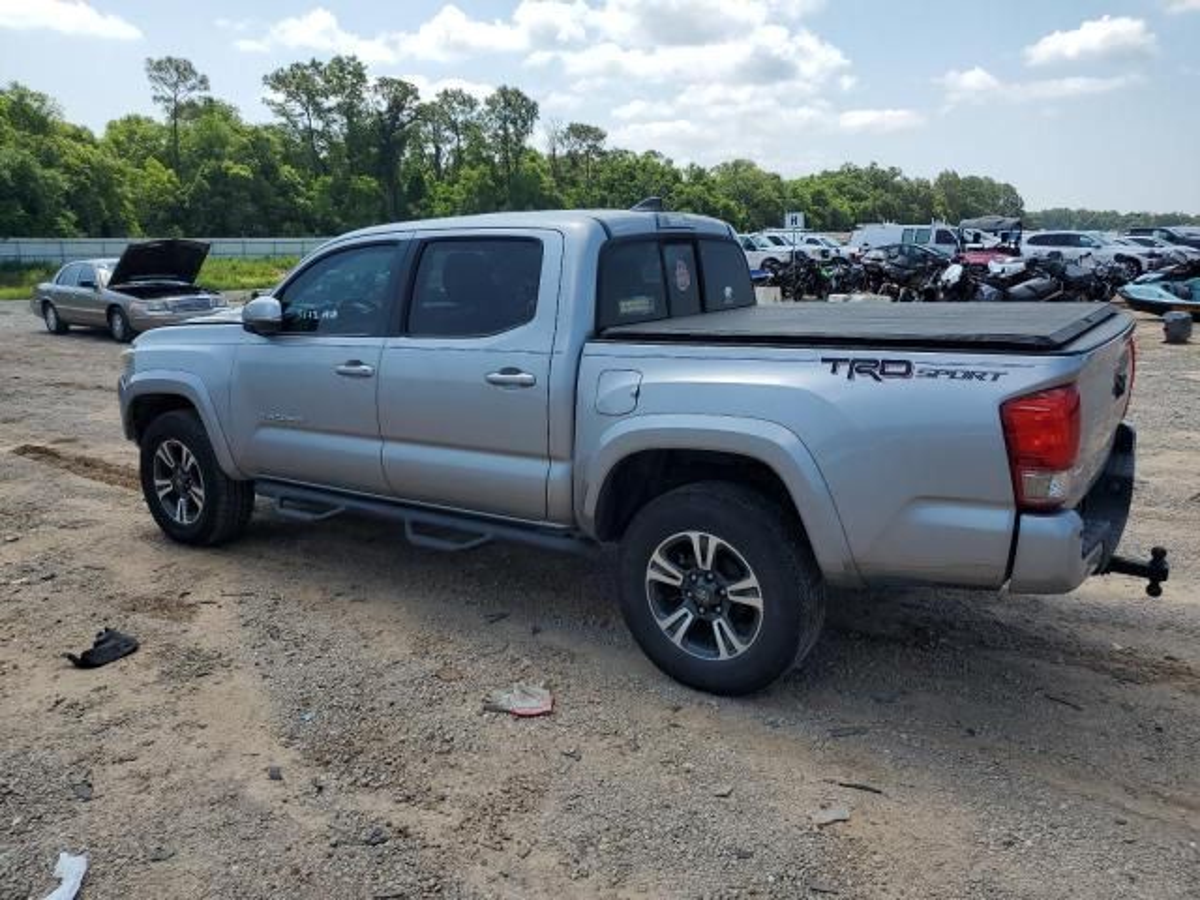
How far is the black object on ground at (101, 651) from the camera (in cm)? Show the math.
Edges: (76, 668), (128, 634)
Real size ≈ 27.8 cm
Size in pixels = sqrt((128 - 76)^2 + (668 - 634)^2) = 62 px
Focal length ≈ 990 px
Distance = focal length * real size / size in pixels = 990 * 27.8 / 62 = 443.9 cm
